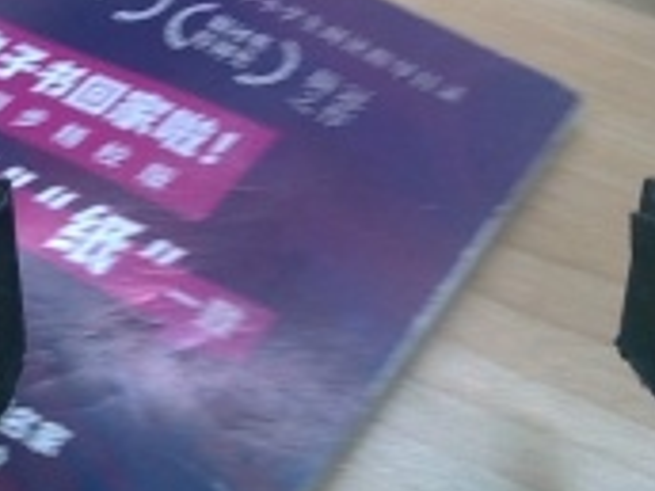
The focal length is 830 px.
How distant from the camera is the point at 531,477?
0.426 ft

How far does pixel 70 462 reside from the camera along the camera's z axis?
0.119 metres

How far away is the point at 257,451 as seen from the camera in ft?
0.396

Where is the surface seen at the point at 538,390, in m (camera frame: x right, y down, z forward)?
(0.033, 0.023, 0.136)

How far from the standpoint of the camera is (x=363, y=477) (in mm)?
130

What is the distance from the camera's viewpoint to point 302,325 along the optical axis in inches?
5.14

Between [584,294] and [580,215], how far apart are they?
0.016 metres

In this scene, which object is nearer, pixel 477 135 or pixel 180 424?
pixel 180 424

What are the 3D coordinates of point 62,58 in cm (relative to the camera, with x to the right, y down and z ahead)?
(-5.2, -3.7, 15.6)

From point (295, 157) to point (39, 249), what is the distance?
0.047 metres

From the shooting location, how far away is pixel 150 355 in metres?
0.127

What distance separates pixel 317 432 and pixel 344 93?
0.208 ft

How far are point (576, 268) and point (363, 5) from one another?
0.065m

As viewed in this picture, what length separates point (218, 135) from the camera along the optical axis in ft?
0.484

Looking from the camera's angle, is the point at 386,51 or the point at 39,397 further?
the point at 386,51

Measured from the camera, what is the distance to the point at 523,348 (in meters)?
0.140

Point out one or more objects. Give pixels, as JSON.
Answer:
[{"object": "magazine", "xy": [17, 161]}]
